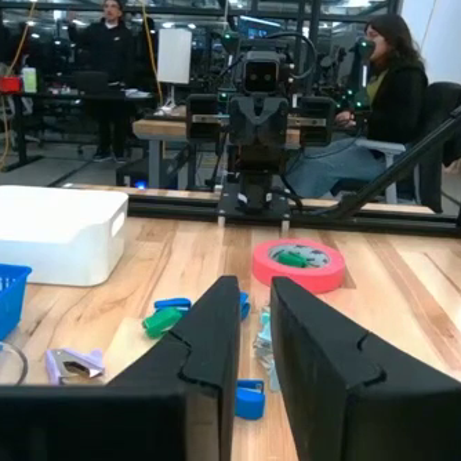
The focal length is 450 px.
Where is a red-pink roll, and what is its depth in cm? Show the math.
Pixel: (320, 279)
Edges: (253, 256), (344, 272)
Size in pixels = sqrt((344 - 253)^2 + (272 - 256)^2) = 92 px
Real size: about 11.4 cm
Distance = focal length * real size / size in pixels = 450 * 11.4 / 92 = 55.8 cm
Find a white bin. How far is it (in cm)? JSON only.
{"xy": [57, 242], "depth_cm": 50.0}
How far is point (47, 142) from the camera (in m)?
4.67
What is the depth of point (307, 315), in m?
0.08
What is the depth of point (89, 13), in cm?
433.4
